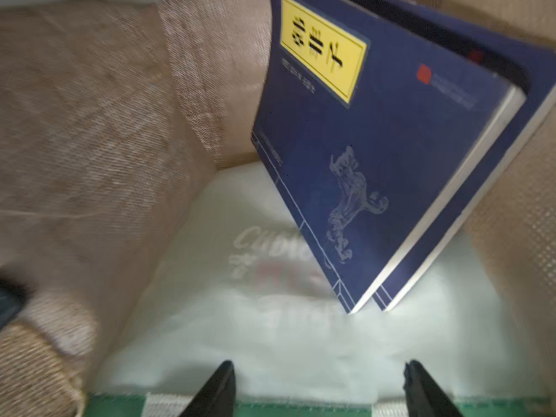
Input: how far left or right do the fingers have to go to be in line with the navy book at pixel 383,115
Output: Right by 29 mm
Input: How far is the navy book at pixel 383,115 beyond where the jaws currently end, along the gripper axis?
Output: Approximately 78 mm
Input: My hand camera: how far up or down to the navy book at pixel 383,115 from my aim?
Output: Up by 67 mm
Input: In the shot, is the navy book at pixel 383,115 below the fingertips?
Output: No
